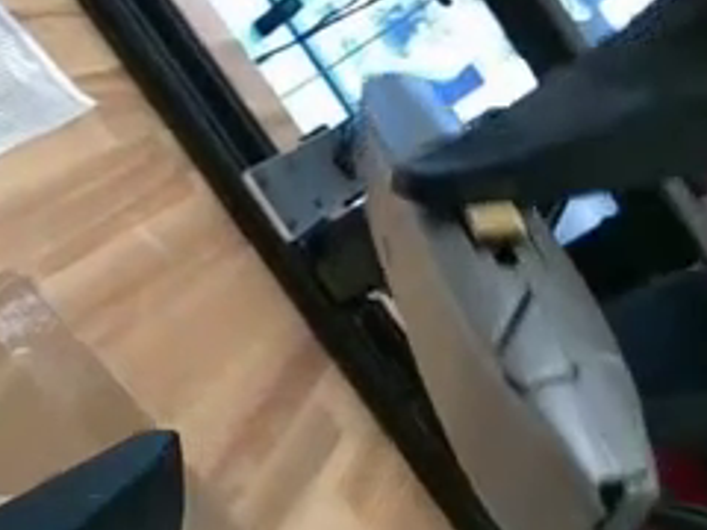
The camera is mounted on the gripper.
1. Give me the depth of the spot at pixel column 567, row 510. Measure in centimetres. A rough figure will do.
9 centimetres
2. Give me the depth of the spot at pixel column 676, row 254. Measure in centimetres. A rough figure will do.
102 centimetres
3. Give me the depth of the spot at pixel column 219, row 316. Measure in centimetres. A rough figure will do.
52 centimetres
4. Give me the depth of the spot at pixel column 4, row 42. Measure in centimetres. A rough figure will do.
48 centimetres
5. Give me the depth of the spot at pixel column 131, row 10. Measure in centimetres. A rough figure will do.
58 centimetres
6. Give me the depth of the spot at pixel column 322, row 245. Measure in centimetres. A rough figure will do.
60 centimetres
